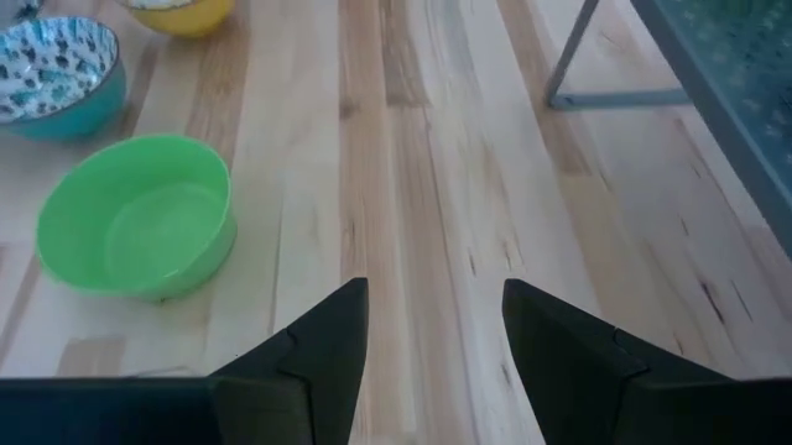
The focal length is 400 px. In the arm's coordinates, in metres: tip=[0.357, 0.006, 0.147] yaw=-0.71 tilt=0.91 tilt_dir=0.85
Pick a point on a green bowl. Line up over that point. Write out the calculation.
Green bowl: pixel (136, 234)
Going straight down, the gripper lands at: (411, 392)
Gap right in the picture ≈ -0.201 m
Gap up in the picture ≈ 0.105 m
Picture right, in the arm's axes = (cos(yaw), sin(yaw)) = (cos(-0.71), sin(-0.71)) = (0.758, -0.652)
Picture up, in the arm's axes = (-sin(yaw), cos(yaw)) = (0.652, 0.758)
Move = gap right · picture right + gap up · picture up = -0.201 · (0.758, -0.652) + 0.105 · (0.652, 0.758) = (-0.084, 0.211) m
Goal = tip + move = (0.357, 0.006) + (-0.084, 0.211) = (0.273, 0.217) m
Length of the move = √((-0.084)² + 0.211²) = 0.227 m
Already lined up (within 0.02 m)? 0.227 ≥ 0.02, so no
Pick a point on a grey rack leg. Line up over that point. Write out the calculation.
Grey rack leg: pixel (666, 97)
Going straight down, the gripper lands at: (411, 392)
Gap right in the picture ≈ 0.238 m
Gap up in the picture ≈ 0.255 m
Picture right, in the arm's axes = (cos(yaw), sin(yaw)) = (cos(-0.71), sin(-0.71)) = (0.758, -0.652)
Picture up, in the arm's axes = (-sin(yaw), cos(yaw)) = (0.652, 0.758)
Move = gap right · picture right + gap up · picture up = 0.238 · (0.758, -0.652) + 0.255 · (0.652, 0.758) = (0.347, 0.038) m
Goal = tip + move = (0.357, 0.006) + (0.347, 0.038) = (0.704, 0.044) m
Length of the move = √(0.347² + 0.038²) = 0.349 m
Already lined up (within 0.02 m)? 0.349 ≥ 0.02, so no
